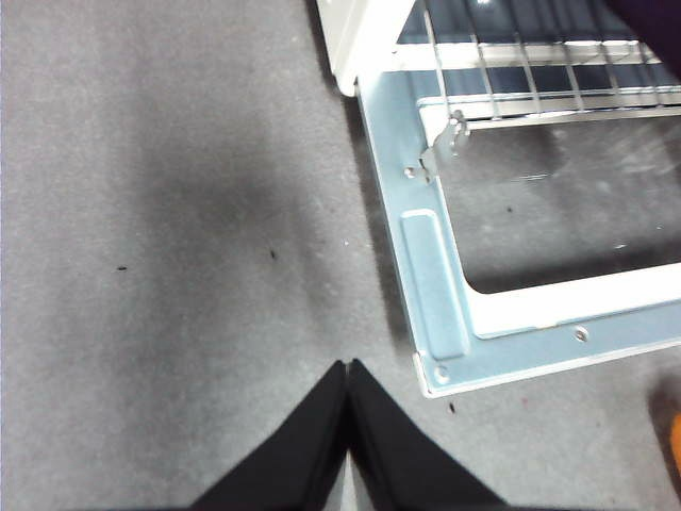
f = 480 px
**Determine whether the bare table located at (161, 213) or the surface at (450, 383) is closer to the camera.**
the surface at (450, 383)

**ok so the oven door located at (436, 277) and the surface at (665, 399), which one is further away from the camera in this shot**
the surface at (665, 399)

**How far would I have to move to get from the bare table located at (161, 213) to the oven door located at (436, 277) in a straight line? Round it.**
around 15 cm

